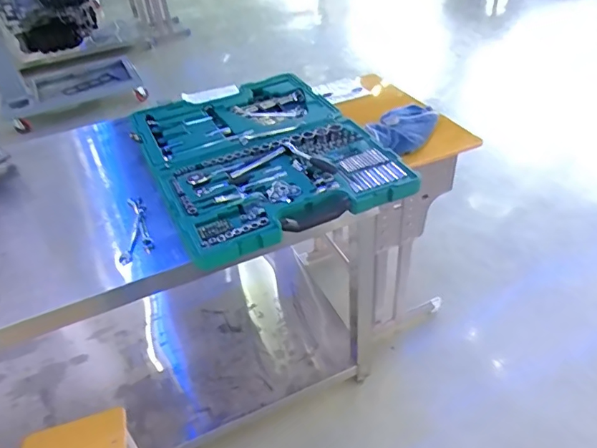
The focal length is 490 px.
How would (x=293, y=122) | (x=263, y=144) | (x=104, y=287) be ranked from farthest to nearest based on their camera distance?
(x=293, y=122) → (x=263, y=144) → (x=104, y=287)

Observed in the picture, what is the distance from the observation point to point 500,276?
2034 millimetres

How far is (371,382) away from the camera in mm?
1580

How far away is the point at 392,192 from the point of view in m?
1.098

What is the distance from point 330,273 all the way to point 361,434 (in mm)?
691

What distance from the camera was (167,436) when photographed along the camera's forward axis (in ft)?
4.544

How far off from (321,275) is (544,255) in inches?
37.70

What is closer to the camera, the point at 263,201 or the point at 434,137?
the point at 263,201

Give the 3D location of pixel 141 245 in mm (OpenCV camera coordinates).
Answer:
(-341, 47, 1062)

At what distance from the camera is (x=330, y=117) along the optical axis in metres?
1.320

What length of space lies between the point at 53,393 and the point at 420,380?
3.803 ft

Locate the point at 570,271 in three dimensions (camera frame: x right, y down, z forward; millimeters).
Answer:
(1133, 198, 2034)

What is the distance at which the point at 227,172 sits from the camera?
3.872 ft

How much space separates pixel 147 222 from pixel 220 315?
72.6 cm

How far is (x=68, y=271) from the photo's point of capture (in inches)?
41.84

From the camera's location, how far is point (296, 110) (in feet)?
4.672

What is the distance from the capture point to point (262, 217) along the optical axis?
104.0 centimetres

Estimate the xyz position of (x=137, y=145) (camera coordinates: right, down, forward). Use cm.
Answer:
(-44.7, -21.7, 135.4)

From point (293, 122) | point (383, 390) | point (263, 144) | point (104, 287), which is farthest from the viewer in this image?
point (383, 390)

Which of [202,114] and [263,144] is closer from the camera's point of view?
[263,144]

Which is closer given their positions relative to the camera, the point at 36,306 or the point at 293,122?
the point at 36,306

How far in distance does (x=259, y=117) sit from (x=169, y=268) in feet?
1.970

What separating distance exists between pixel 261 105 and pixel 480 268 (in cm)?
118.0
